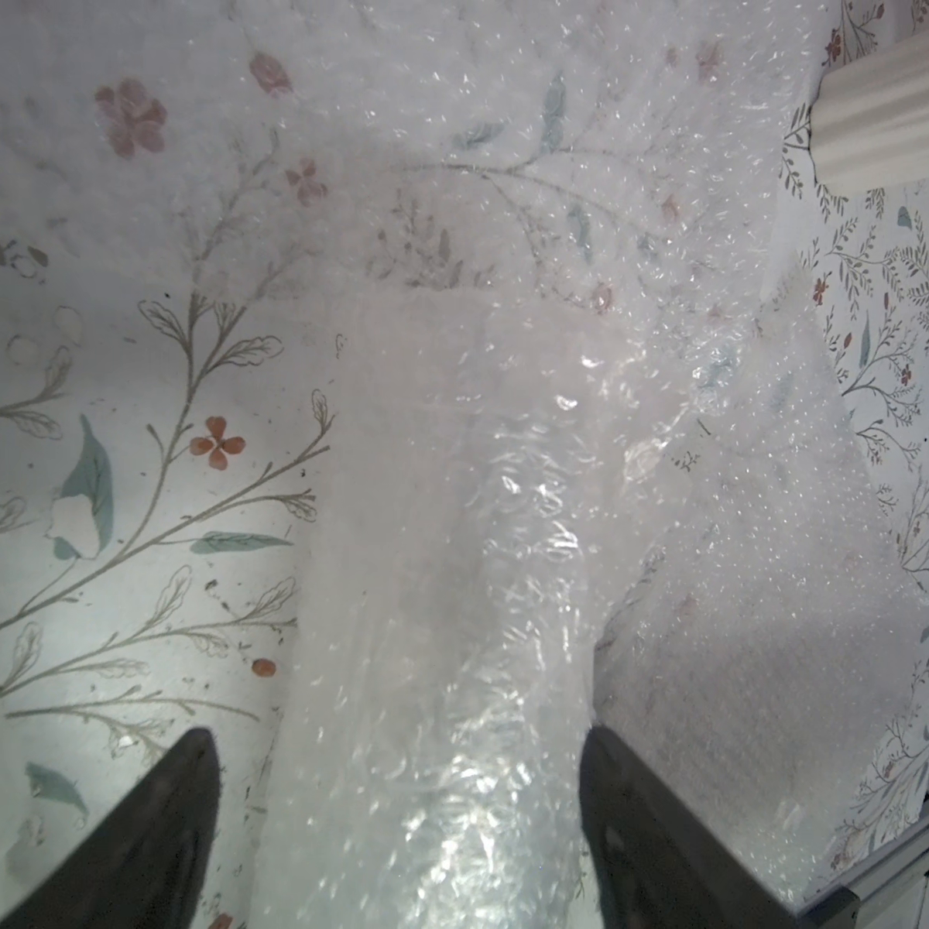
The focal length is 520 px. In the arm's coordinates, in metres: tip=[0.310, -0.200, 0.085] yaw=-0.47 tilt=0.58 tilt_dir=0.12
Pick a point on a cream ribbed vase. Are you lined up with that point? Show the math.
Cream ribbed vase: at (919, 88)
Where the gripper would land: (288, 599)
Gap right in the picture ~ 0.277 m
Gap up in the picture ~ 0.178 m
Picture right, in the arm's axes = (cos(yaw), sin(yaw)) = (cos(-0.47), sin(-0.47)) = (0.892, -0.453)
Picture up, in the arm's axes = (-sin(yaw), cos(yaw)) = (0.453, 0.892)
Move = gap right * picture right + gap up * picture up = 0.277 * (0.892, -0.453) + 0.178 * (0.453, 0.892) = (0.328, 0.033) m
Goal = tip + move = (0.310, -0.200) + (0.328, 0.033) = (0.638, -0.167) m
Length of the move = sqrt(0.328**2 + 0.033**2) = 0.330 m
Lined up (within 0.02 m)? 0.330 >= 0.02, so no
